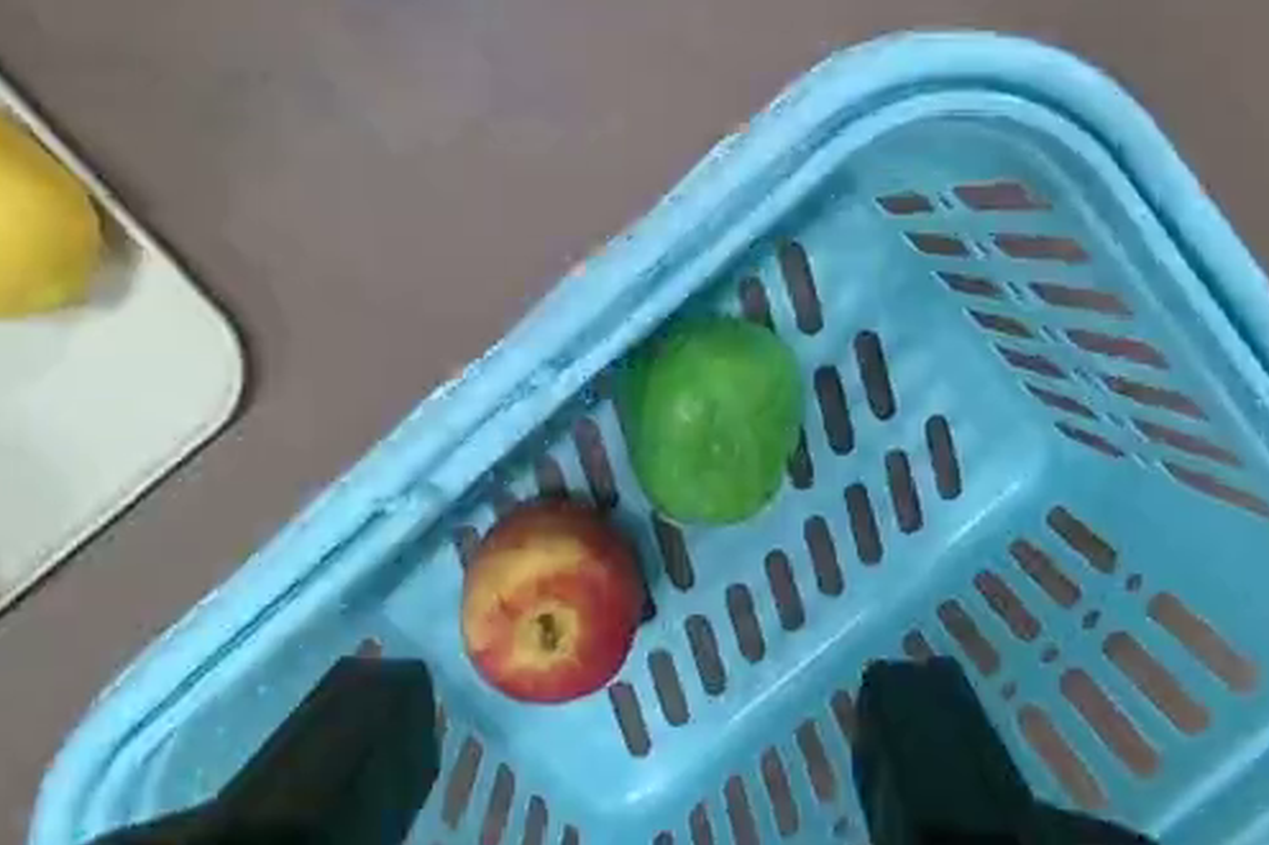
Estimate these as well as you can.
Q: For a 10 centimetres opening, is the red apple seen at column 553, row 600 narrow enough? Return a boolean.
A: true
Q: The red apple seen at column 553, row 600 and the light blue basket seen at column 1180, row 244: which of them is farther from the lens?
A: the red apple
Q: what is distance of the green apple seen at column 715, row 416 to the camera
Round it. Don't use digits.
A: thirty-three centimetres
